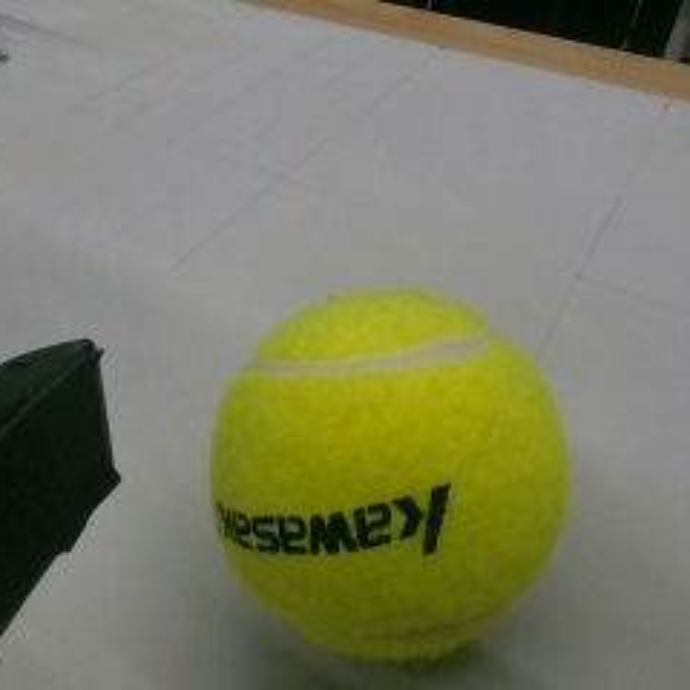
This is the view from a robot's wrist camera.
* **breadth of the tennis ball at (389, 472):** 6 cm.
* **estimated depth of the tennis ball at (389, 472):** 9 cm.
